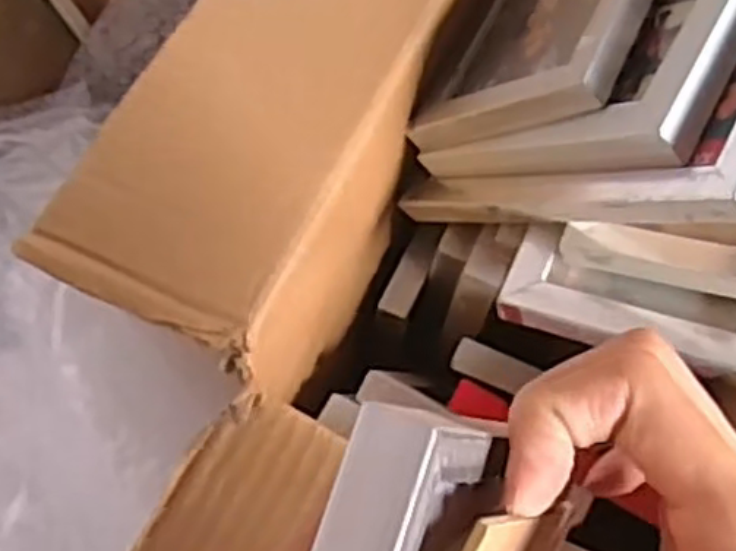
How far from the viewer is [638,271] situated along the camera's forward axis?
0.395 meters

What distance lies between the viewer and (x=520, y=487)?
0.656 ft

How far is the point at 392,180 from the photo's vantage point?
0.468m

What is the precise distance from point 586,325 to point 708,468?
207mm

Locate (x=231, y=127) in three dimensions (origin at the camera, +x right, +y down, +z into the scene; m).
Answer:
(-0.056, -0.063, 0.413)

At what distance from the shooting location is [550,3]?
453mm

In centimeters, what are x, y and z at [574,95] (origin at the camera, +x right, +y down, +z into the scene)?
(8.4, -7.3, 38.3)

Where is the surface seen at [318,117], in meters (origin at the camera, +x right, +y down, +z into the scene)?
(-0.020, -0.068, 0.413)

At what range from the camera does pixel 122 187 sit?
1.311 feet

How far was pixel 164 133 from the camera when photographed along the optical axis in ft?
1.347

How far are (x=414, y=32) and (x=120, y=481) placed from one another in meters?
0.222

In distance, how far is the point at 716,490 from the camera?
0.606 ft

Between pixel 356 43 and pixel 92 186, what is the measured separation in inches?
4.92

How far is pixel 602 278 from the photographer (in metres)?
0.404

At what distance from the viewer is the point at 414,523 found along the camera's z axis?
177 millimetres
